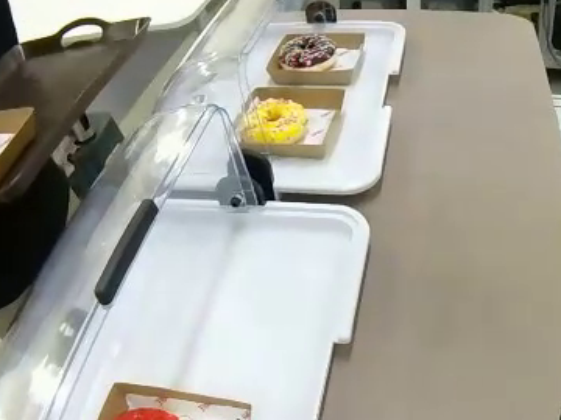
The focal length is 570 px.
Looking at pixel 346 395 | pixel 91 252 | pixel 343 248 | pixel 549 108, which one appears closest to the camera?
pixel 91 252

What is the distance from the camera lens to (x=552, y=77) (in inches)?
97.60

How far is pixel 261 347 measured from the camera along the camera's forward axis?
538 millimetres

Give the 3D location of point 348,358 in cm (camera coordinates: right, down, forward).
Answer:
(6.3, 14.1, 52.2)

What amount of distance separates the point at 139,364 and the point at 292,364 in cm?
15.8

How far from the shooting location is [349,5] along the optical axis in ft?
8.324

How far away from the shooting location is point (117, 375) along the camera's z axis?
1.783 ft

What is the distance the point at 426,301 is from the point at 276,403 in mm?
185

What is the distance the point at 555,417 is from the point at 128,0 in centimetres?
142.4

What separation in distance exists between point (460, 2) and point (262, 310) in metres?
2.314

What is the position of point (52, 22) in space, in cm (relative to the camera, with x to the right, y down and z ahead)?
(-65.4, -53.4, 146.2)

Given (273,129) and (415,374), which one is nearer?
(415,374)

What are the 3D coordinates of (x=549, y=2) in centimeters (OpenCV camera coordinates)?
(114.9, -94.6, 218.6)

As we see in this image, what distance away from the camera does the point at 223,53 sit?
64.8 centimetres

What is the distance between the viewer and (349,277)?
565 millimetres

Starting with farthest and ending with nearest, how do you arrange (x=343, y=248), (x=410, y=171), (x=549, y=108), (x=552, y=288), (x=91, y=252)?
(x=549, y=108), (x=410, y=171), (x=343, y=248), (x=552, y=288), (x=91, y=252)

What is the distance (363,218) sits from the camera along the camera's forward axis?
2.021ft

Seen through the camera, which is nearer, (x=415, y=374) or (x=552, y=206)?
(x=415, y=374)

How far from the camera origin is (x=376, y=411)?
0.477 metres

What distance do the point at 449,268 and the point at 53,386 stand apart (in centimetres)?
40.9

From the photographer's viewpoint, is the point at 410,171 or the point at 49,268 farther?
the point at 410,171

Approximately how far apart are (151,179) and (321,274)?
8.38 inches

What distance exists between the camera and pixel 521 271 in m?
0.563
